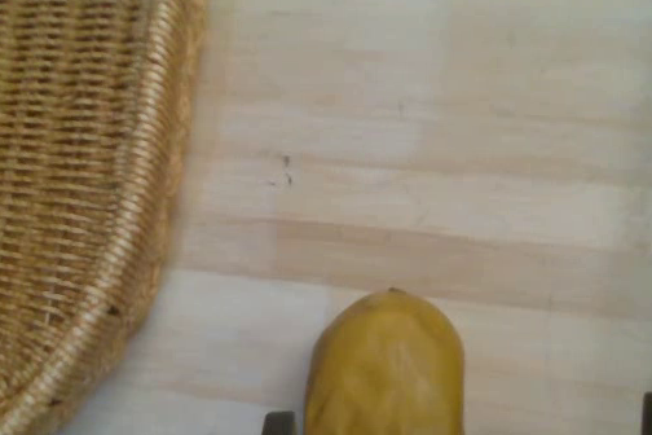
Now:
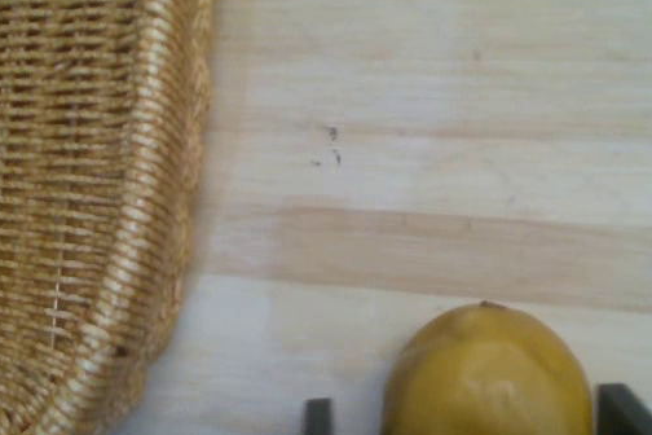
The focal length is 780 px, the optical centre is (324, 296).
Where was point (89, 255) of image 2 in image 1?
[83, 250]
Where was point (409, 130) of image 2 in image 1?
[346, 161]
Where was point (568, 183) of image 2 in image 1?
[465, 207]
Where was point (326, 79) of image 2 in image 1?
[283, 119]
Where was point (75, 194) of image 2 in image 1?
[74, 200]
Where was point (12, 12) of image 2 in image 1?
[29, 51]
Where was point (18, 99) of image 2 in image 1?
[30, 121]
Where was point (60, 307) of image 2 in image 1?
[55, 291]
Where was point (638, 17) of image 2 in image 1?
[522, 85]
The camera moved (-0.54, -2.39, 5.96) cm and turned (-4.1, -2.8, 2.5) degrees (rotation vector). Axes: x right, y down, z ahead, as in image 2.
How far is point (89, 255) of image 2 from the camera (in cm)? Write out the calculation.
In image 1: (83, 250)
Lens distortion: small
Without the rotation = (83, 250) rotated by (4.1, 2.8, -2.5) degrees = (120, 204)
Parallax in y = 204 - 255 = -51 px
Pixels from centre = 204 - 296 = -92 px
Depth = (focal length * move down - pixels from centre * move ahead) / parallax = (780 * (-2.39) - (-92) * 5.96) / (-51) = (-1864.2 - (-548.32)) / (-51) = -1315.88 / (-51) = 25.8 cm
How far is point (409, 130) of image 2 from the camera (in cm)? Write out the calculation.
In image 1: (346, 161)
Lens distortion: small
Without the rotation = (346, 161) rotated by (4.1, 2.8, -2.5) degrees = (378, 101)
Parallax in x = 378 - 409 = -31 px
Pixels from centre = 378 - 324 = 54 px
Depth = (focal length * move right - pixels from centre * move ahead) / parallax = (780 * (-0.54) - 54 * 5.96) / (-31) = (-421.2 - 321.84) / (-31) = -743.04 / (-31) = 24.0 cm
